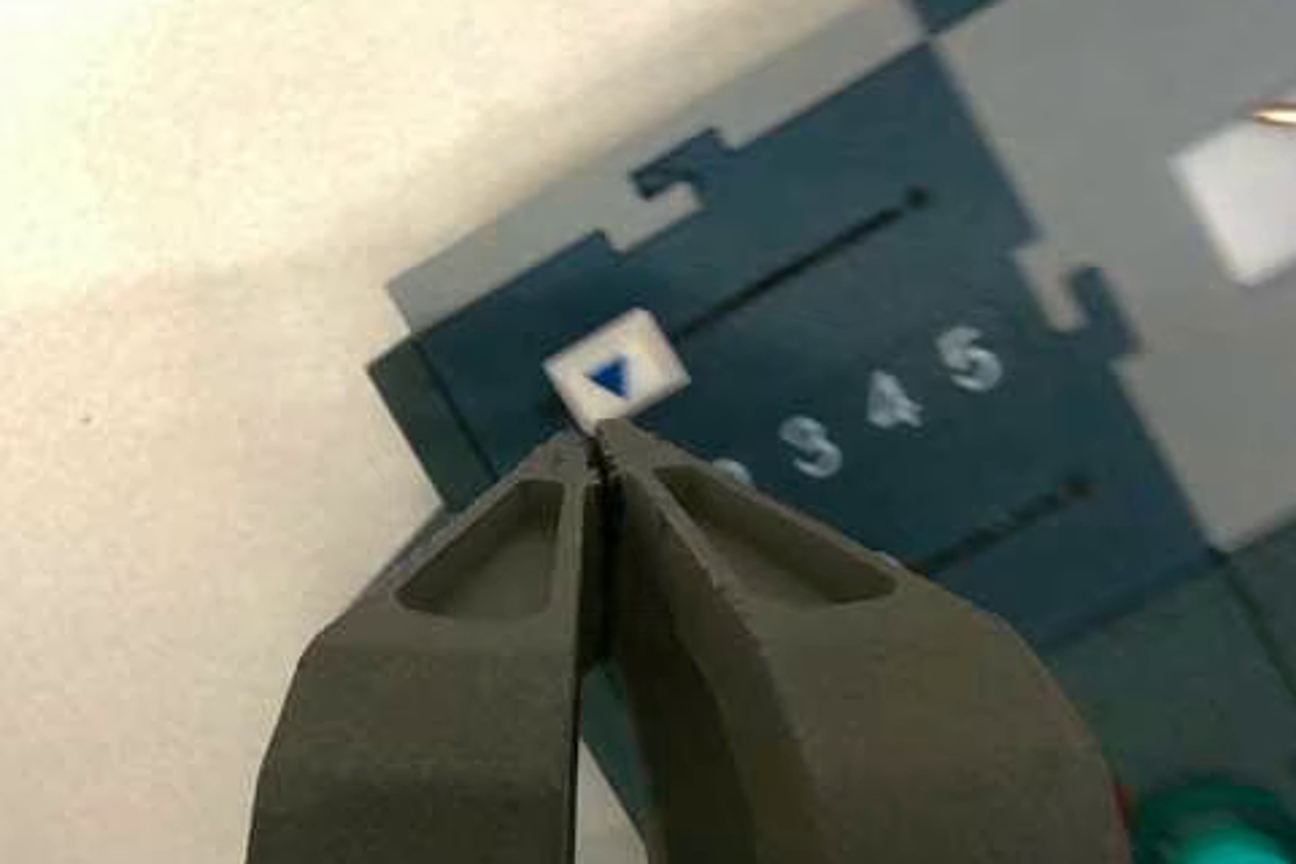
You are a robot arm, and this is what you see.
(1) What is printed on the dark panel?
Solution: It has a row of white numbers, including 3, 4 and 5.
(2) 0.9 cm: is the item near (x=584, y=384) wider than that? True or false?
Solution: True.
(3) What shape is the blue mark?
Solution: A triangle.
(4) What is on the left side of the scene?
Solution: A plain, pale cream surface is on the left.
